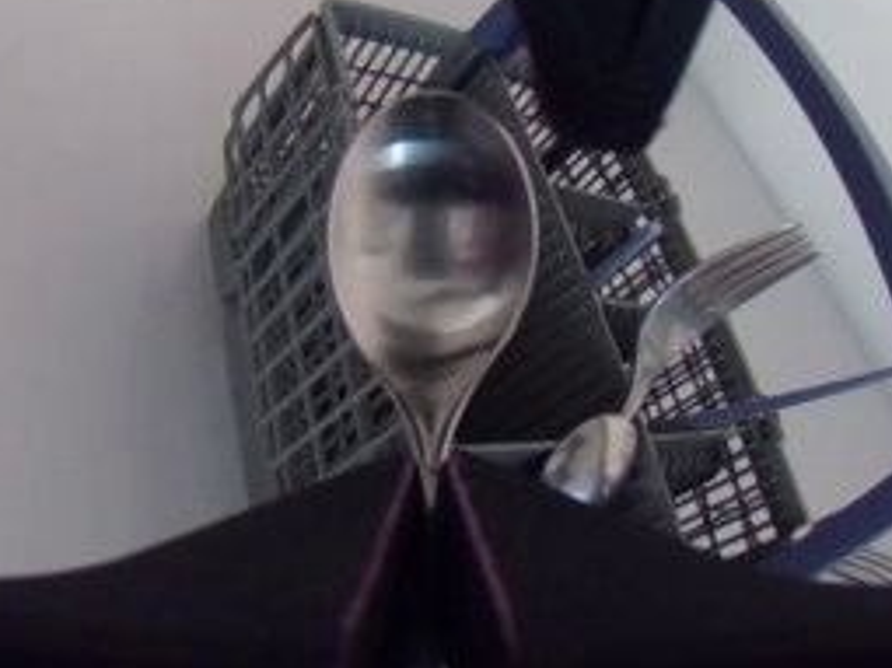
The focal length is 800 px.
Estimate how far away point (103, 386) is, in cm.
26.2
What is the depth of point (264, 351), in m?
0.267
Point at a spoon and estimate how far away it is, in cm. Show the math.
Position in the image: (428, 229)
Endpoints: (337, 297), (526, 297)
Size in pixels = 526 - 337 = 189 px
True size ≈ 2.3 cm
Depth = focal length · true size / size in pixels = 800 · 2.3 / 189 = 9.7 cm
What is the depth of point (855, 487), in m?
0.518
